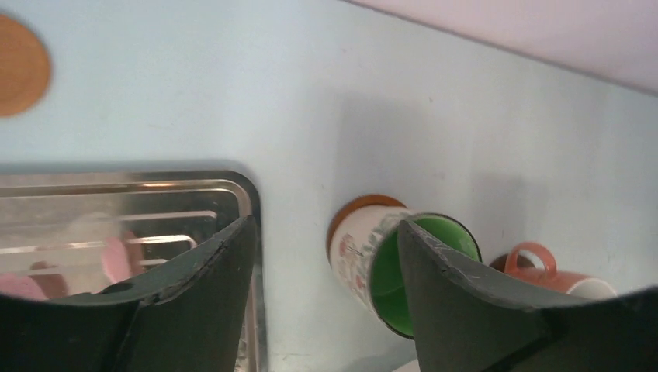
If a curtain were drawn across the photo starting from the right edge, would the grey metal tray @ x=64, y=211 be hidden before the centre is?
=> no
Which side should I shove the mug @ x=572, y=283 from, left or right, so it slides out of the frame across the closer side edge?
=> left
If you swept your gaze across the photo from one side edge to the other, which edge, left or right, should you start from to reach the mug as late as possible?
=> left
With col = 1 - int(2 * x / width), which index would the grey metal tray @ x=64, y=211 get, column 0 or column 1?
=> column 1
